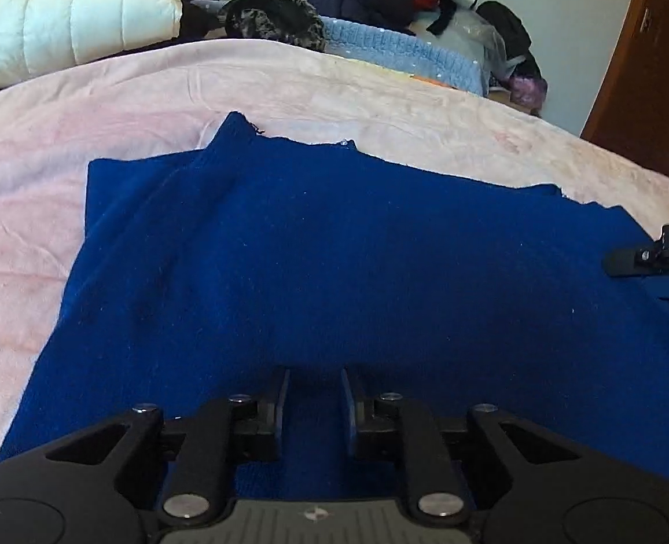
**Pick the farther one: pixel 508,48 or pixel 386,326.**
pixel 508,48

**quick check: pixel 360,284 or pixel 241,57 closer to cam?**
pixel 360,284

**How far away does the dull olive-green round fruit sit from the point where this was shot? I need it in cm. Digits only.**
Not in view.

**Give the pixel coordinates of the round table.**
Round table not found.

**Is the cream quilted jacket more distant from the camera than 70 cm?**
No.

**Point to a blue knit garment, then give the depth in cm.**
349,260, 20.7 cm

